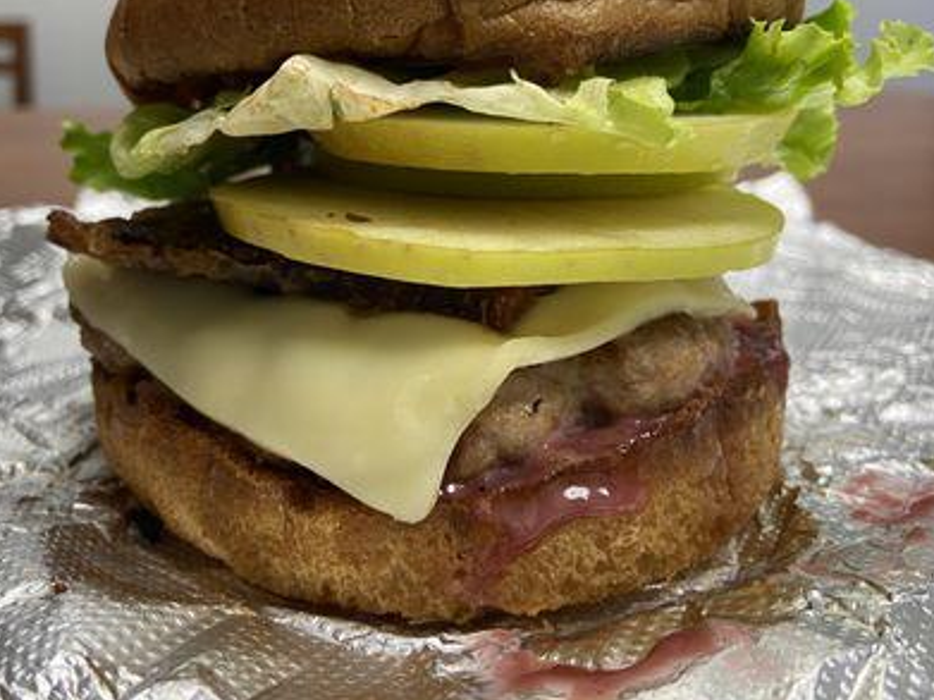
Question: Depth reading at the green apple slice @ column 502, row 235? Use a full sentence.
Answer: The distance from the camera to the green apple slice @ column 502, row 235 is 28.7 cm.

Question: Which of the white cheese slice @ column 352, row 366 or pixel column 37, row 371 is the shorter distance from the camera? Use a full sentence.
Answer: Of the white cheese slice @ column 352, row 366 and pixel column 37, row 371, the shallower in depth is the white cheese slice @ column 352, row 366.

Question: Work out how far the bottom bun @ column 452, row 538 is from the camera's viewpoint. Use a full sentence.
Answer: The distance between the lens and the bottom bun @ column 452, row 538 is 29.2 cm.

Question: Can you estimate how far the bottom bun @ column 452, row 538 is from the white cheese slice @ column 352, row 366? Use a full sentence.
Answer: The white cheese slice @ column 352, row 366 and the bottom bun @ column 452, row 538 sit about 2.9 cm from each other.

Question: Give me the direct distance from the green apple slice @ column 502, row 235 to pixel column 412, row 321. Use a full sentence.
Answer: From the green apple slice @ column 502, row 235 to pixel column 412, row 321 it is 2.2 cm.

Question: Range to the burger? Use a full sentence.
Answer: The camera depth at the burger is 29.8 cm.

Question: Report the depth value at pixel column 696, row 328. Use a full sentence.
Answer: The z-distance from the camera to pixel column 696, row 328 is 31.1 cm.

